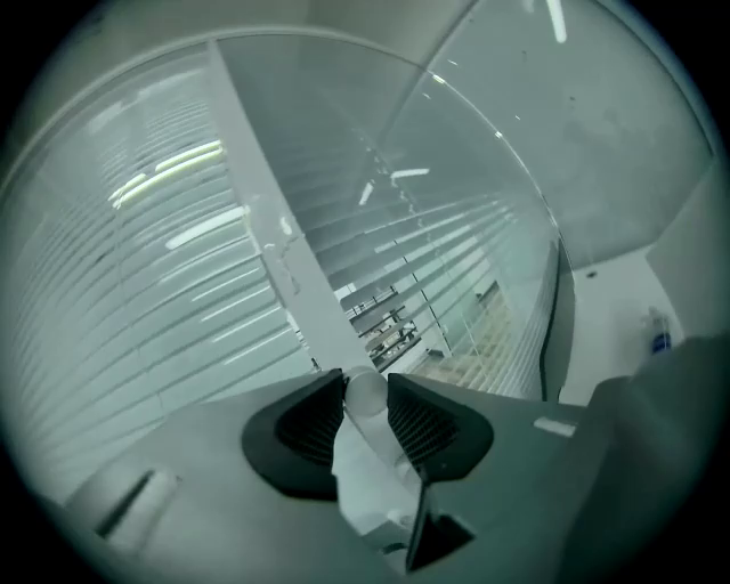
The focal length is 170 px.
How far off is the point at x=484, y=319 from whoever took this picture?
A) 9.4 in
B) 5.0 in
A) 9.4 in
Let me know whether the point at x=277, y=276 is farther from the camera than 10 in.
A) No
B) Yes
A) No
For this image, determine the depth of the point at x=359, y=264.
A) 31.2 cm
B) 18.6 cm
B) 18.6 cm
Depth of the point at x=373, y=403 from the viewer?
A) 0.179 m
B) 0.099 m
B) 0.099 m
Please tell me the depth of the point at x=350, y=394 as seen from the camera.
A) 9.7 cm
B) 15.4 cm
A) 9.7 cm
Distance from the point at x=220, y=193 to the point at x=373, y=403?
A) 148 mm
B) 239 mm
B) 239 mm
